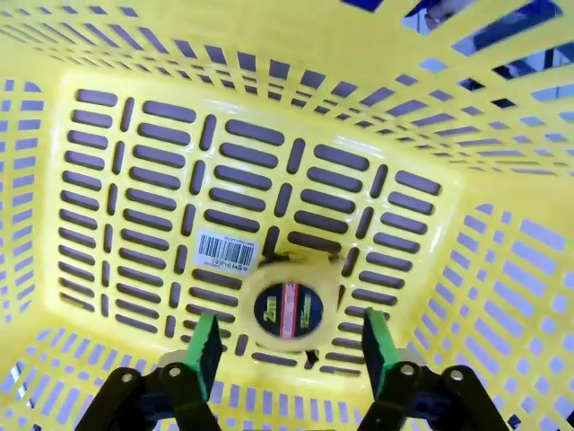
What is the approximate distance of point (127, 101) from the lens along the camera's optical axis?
0.571 ft

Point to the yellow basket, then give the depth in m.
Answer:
(135, 118), 0.176 m

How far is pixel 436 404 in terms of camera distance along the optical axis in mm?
84

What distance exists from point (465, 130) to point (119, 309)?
240 millimetres

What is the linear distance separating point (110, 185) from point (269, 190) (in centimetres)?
10.3

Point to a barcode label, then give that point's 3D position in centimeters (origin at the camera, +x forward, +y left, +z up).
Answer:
(226,250), at (20.3, 3.9, -1.7)

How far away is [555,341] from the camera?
0.11m

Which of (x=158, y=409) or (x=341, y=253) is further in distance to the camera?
(x=341, y=253)

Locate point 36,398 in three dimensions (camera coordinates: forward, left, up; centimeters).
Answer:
(14.3, 16.3, -11.3)

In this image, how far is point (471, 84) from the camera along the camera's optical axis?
0.07 meters

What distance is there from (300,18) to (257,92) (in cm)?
9.2

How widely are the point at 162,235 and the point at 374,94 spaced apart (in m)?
0.15

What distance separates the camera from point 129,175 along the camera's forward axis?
0.19 meters

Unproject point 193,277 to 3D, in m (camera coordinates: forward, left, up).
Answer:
(0.208, 0.062, -0.036)

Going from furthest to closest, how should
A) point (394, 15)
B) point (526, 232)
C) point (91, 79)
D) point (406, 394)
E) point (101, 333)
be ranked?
point (101, 333)
point (91, 79)
point (526, 232)
point (406, 394)
point (394, 15)

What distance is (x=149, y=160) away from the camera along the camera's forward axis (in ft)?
0.61

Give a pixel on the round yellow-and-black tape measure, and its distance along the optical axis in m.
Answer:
[291, 310], 0.187 m

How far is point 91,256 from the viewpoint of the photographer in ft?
0.67

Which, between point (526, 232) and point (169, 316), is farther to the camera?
point (169, 316)

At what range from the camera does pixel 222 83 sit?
0.496 feet
